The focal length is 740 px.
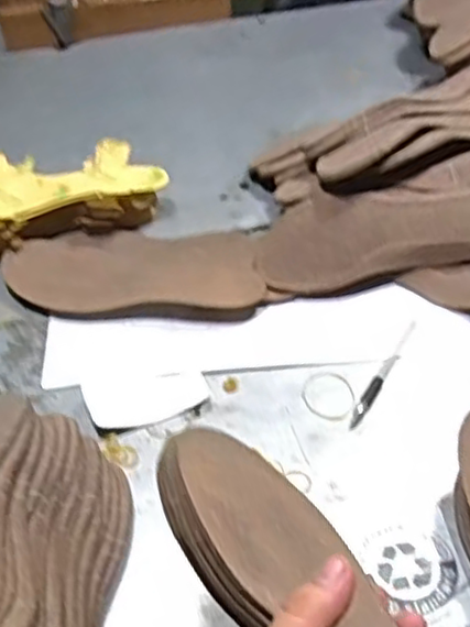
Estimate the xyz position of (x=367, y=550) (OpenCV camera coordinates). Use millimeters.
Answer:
(95, 171, 521)

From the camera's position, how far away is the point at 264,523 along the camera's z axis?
397mm

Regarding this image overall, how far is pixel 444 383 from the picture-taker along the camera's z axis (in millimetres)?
620

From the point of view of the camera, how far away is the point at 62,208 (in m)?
0.755

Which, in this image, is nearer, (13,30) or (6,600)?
(6,600)

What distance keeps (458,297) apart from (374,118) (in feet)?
0.620

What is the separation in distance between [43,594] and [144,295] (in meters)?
0.334

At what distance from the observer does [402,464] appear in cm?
57.2

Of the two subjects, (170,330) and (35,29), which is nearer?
(170,330)

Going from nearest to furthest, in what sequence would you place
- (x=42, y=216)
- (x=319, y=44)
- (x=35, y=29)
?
(x=42, y=216) < (x=319, y=44) < (x=35, y=29)

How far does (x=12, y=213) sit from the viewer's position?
0.739 meters

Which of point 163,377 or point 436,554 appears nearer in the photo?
point 436,554

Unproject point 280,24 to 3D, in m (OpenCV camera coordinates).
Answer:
(0.062, -0.396, 1.074)

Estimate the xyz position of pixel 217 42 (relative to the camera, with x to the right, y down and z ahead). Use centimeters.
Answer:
(-2.5, -37.0, 106.3)

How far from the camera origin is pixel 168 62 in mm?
1045

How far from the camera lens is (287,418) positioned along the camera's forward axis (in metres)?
0.608

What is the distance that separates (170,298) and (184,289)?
16 mm

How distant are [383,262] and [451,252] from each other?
0.060 metres

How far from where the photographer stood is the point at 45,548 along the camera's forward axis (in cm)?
46.3

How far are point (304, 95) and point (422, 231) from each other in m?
0.359

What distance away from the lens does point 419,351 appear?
64.7 cm

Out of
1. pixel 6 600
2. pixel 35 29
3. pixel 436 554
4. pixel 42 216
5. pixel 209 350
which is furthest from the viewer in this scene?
pixel 35 29

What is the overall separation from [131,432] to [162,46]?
666 mm
